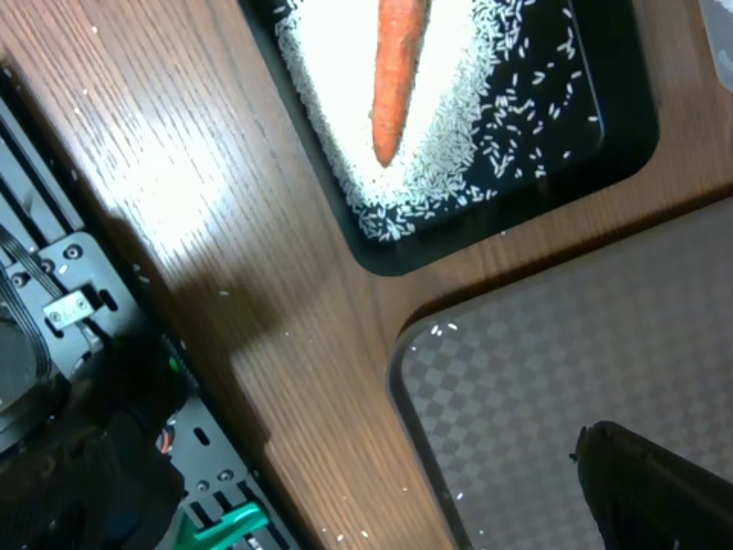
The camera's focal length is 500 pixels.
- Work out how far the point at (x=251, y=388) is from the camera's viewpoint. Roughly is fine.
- 36cm
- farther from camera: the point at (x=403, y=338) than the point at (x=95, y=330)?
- yes
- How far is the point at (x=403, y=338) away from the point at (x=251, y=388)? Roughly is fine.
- 12cm
